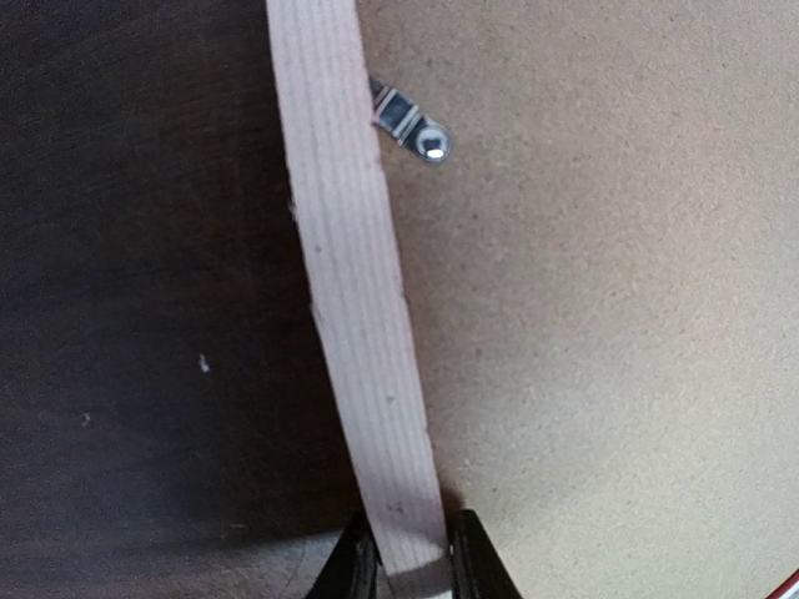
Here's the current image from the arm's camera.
Operator: how far r the fingers from the pale strip located at x=342, y=212
Report lengths in mm. Reply in plain English.
Robot: From the end effector fingertips to the pale strip located at x=342, y=212 it is 75 millimetres.
Operator: Across and up/down, how far is the small metal clip located at x=397, y=115 from where the TCP is pointing (mm)? Reply in plain English.
Robot: The gripper is lined up with the small metal clip located at x=397, y=115 once it moves 4 millimetres to the left and 91 millimetres up.
Operator: If the end effector travels 40 millimetres straight along where it's pointed, does it stop short of the small metal clip located at x=397, y=115?
Robot: No
